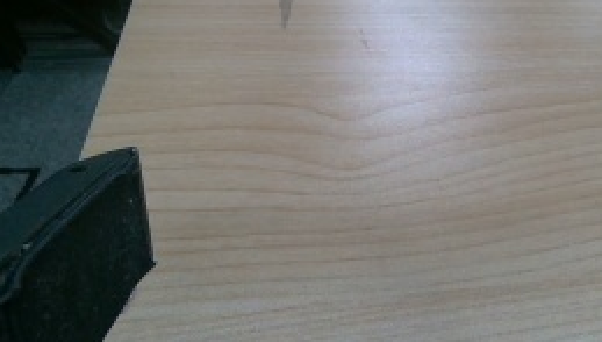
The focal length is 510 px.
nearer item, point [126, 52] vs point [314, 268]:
point [314, 268]
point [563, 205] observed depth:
18.3 centimetres
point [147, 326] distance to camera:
16.1 centimetres
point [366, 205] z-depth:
18.8 centimetres
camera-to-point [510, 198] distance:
18.7 centimetres
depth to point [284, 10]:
28.3 centimetres
